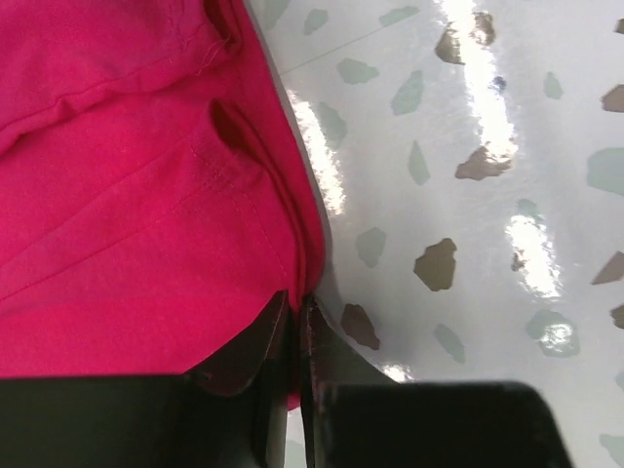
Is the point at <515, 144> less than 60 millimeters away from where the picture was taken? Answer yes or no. no
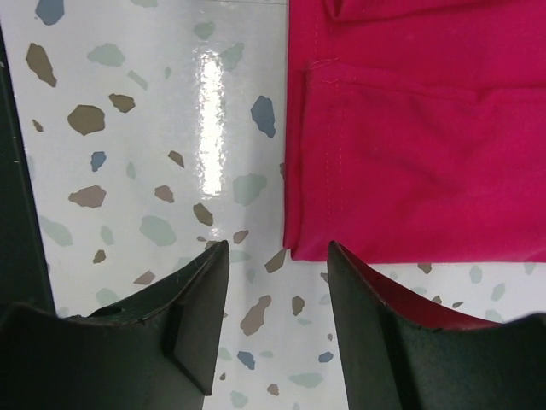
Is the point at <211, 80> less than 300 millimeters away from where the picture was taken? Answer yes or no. yes
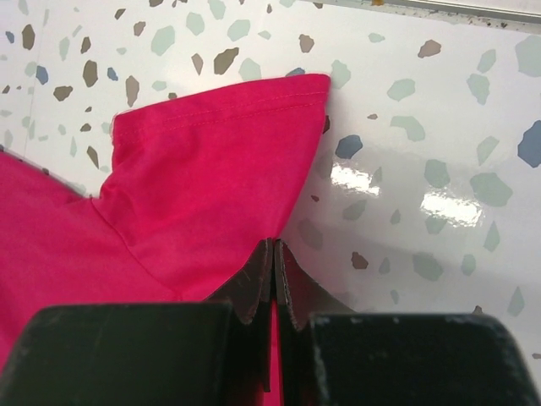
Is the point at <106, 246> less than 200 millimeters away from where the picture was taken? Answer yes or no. no
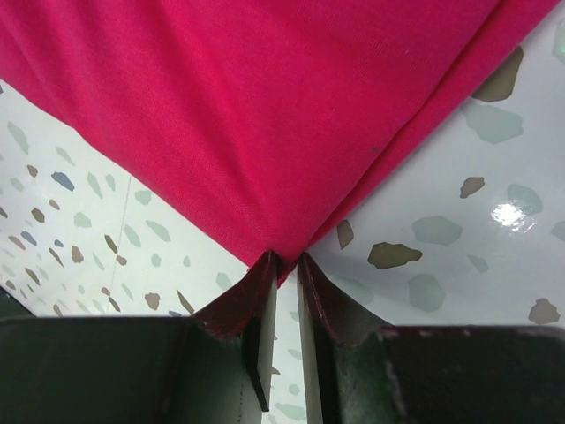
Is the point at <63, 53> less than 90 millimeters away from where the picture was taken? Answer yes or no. no
